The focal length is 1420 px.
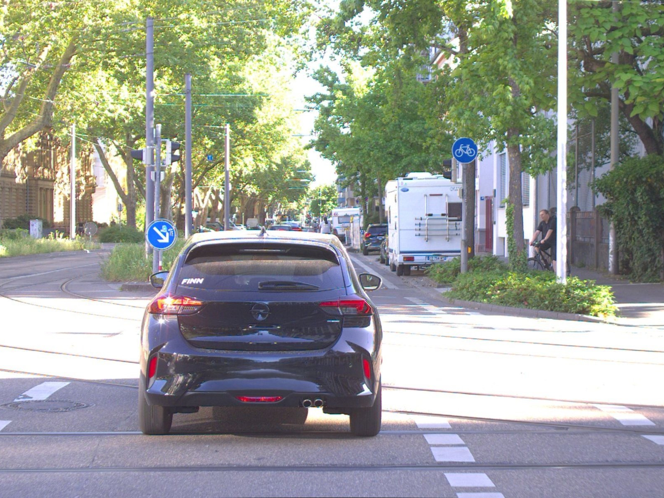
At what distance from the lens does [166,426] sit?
9.29 metres

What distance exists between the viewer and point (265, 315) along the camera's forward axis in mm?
8915

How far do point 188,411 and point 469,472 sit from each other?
1798 millimetres

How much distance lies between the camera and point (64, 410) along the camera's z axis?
37.6 ft

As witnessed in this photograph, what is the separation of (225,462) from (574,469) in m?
2.20

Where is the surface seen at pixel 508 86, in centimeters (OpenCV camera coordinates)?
(347, -318, 2793)

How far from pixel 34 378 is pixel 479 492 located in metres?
6.72

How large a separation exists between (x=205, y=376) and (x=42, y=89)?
63.0m

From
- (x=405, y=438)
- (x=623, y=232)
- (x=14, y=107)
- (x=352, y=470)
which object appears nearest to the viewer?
(x=352, y=470)

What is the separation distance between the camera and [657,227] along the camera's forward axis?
107 feet

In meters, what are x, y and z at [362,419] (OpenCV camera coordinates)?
(0.19, 1.08, 9.06)

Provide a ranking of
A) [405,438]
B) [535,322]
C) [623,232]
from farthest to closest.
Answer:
1. [623,232]
2. [535,322]
3. [405,438]

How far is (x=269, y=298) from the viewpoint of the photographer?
910 centimetres

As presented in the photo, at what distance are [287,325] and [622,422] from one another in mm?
3265

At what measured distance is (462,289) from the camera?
29.1 metres

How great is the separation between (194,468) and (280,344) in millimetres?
962

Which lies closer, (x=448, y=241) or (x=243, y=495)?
(x=243, y=495)

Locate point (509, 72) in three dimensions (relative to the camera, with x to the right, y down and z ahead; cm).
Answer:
(351, -348, 2813)

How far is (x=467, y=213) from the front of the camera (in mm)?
40233

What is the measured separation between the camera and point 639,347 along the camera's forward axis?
56.5 ft

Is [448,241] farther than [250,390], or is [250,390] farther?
[448,241]

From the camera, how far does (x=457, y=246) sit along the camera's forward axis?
40.4 m
